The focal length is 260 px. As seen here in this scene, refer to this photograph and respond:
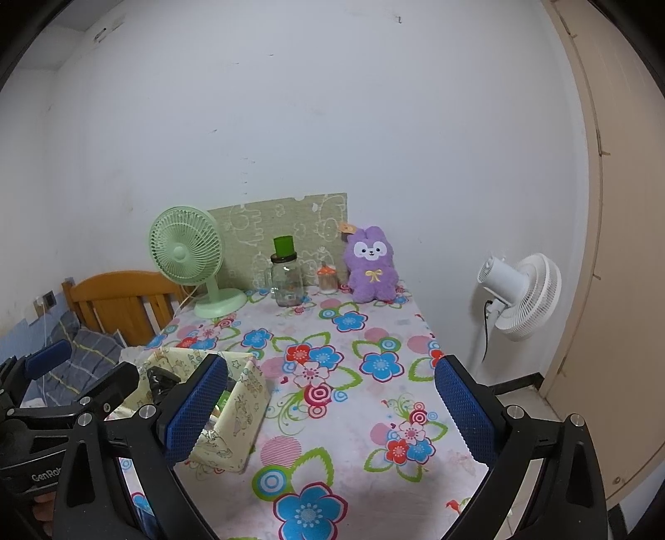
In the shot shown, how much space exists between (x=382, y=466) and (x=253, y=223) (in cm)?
72.5

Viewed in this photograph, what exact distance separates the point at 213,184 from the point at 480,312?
1.055m

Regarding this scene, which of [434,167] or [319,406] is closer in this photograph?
[319,406]

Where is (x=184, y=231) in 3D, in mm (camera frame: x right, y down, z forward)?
(-353, -129, 539)

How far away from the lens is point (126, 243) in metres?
0.776

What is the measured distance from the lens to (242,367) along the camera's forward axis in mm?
360

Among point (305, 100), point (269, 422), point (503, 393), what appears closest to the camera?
point (269, 422)

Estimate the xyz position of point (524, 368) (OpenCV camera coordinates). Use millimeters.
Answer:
(1024, 440, 1009)

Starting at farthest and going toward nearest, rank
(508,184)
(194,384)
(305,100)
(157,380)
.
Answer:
(508,184) > (305,100) > (157,380) > (194,384)

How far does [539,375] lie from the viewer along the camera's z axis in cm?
101.3

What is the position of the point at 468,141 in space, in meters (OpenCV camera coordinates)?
(0.440, -0.457, 0.636)

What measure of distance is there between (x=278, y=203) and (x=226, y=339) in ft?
1.387

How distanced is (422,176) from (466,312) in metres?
0.521

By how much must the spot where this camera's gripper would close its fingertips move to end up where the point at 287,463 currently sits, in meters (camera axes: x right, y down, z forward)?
(-0.058, 0.201, 0.147)

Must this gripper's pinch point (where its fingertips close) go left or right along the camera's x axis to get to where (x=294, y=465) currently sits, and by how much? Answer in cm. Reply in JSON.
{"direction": "left", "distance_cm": 4.8}

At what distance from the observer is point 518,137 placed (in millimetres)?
604

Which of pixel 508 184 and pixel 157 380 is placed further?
pixel 508 184

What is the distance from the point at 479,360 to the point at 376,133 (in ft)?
2.817

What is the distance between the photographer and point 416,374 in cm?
41.5

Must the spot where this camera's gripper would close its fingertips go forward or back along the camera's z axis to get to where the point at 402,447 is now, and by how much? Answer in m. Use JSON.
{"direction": "forward", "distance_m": 0.155}

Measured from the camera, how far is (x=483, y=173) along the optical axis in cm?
67.2

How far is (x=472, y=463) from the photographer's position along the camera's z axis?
9.18 inches

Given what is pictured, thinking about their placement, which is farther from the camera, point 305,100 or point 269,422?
point 305,100

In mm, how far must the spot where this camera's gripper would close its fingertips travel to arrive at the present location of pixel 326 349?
392

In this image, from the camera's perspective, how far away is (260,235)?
77.8 centimetres

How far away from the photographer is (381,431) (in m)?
0.316

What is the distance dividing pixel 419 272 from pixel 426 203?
0.746ft
